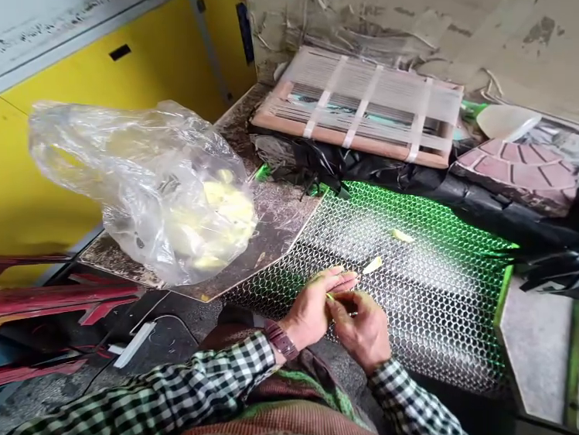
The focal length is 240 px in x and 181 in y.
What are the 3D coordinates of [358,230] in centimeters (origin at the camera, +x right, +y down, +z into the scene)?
(14.8, 3.7, 50.0)

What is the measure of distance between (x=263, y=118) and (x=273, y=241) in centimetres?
26.4

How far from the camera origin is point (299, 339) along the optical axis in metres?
0.30

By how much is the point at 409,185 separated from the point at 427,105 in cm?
18.1

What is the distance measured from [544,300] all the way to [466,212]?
0.29 meters

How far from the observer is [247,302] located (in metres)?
0.45

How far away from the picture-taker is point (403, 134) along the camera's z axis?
391 millimetres

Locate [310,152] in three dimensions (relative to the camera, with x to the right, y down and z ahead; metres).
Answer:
(0.035, -0.135, 0.392)

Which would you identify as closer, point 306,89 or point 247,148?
point 306,89

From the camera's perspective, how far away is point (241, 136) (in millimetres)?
555

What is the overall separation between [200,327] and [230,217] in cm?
104.4

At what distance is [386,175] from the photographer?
374mm

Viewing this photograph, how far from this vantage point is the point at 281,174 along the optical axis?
1.538 feet

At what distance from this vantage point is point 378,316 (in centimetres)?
32.0

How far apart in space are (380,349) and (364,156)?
14.24 inches

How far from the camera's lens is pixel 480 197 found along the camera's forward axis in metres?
0.35

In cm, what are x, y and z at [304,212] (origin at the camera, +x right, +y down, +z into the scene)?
(3.2, -1.3, 49.0)

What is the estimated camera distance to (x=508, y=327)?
381 millimetres

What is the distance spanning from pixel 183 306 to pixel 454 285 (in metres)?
1.21
